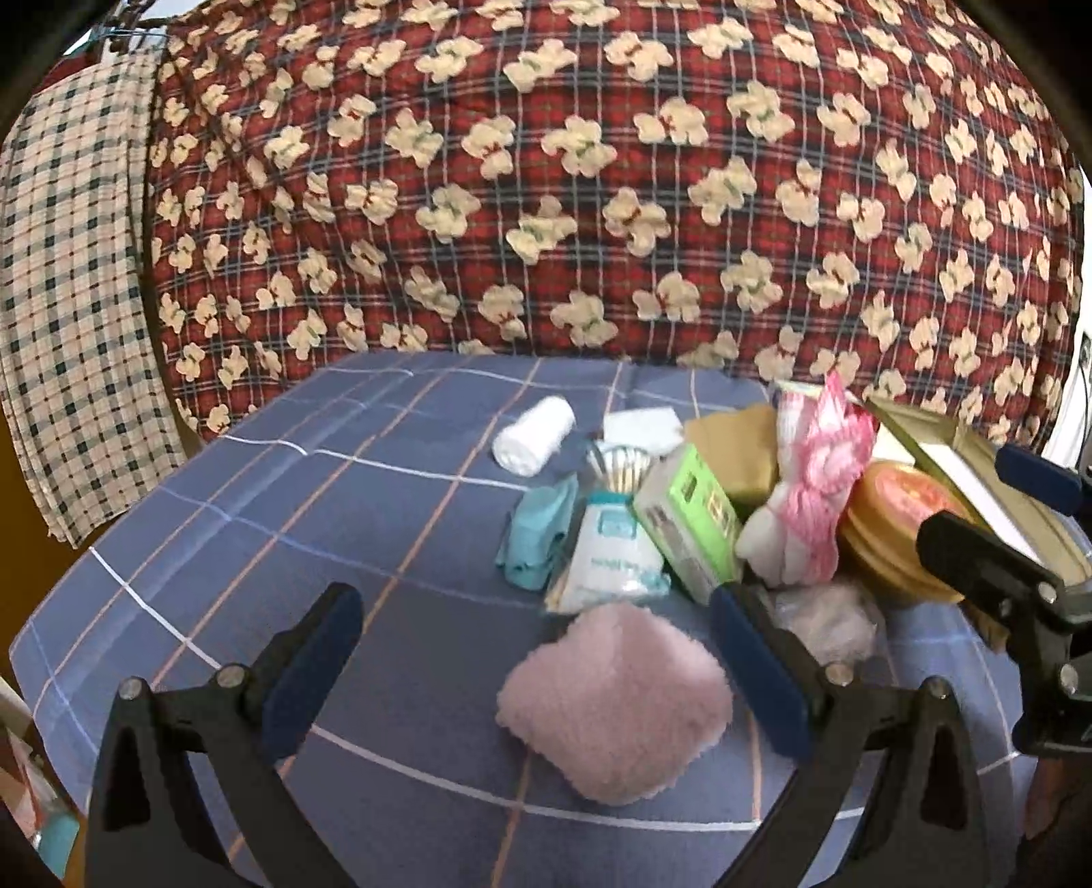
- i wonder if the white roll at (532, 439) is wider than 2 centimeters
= Yes
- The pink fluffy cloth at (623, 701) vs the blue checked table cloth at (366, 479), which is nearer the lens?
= pink fluffy cloth
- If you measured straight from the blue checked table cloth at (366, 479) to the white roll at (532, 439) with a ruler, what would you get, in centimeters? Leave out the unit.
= 12.0
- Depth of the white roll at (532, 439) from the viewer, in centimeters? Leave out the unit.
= 28.1
